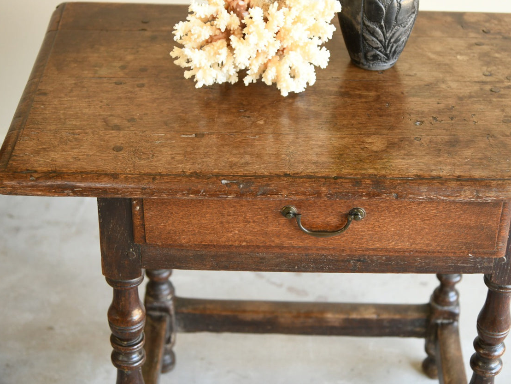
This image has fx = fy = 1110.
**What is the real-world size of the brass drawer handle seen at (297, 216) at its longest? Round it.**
~0.1 m

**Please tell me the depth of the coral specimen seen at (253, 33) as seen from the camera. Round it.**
~1.4 m

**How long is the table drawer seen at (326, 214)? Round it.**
~0.5 m

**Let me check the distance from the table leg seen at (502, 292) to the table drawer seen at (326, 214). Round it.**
~0.3 m

